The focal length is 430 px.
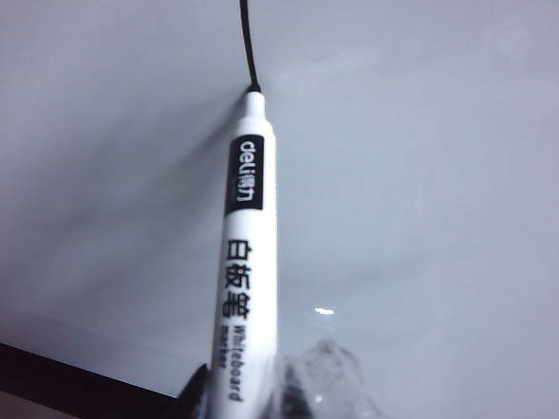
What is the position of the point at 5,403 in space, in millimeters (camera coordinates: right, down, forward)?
(-231, 163, 368)

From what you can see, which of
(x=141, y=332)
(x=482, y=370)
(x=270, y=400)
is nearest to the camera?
(x=270, y=400)

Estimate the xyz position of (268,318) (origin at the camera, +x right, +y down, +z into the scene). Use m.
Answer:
(-0.003, 0.025, 0.098)

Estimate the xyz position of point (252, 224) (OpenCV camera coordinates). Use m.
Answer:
(-0.007, 0.004, 0.111)

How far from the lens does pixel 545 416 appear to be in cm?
23.0

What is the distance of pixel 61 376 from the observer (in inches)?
15.14

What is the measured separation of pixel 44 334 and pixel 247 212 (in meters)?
0.316

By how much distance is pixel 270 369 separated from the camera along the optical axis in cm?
9.0

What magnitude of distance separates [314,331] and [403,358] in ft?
0.164

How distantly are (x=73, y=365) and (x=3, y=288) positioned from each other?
0.100 meters

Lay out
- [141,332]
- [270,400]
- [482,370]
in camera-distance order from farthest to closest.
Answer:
[141,332], [482,370], [270,400]

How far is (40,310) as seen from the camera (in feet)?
1.076

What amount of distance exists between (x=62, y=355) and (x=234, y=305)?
1.116 ft

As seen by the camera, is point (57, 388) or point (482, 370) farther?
point (57, 388)

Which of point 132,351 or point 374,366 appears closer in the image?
point 374,366

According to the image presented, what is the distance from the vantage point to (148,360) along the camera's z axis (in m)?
0.331

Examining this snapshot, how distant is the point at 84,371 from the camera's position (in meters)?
0.379

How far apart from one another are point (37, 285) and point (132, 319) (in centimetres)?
7.3

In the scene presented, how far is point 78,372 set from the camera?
0.382 meters

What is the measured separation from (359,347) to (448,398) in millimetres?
60

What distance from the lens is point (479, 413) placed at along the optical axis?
0.246m

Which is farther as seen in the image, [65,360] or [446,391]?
[65,360]

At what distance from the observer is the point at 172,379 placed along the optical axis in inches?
13.40
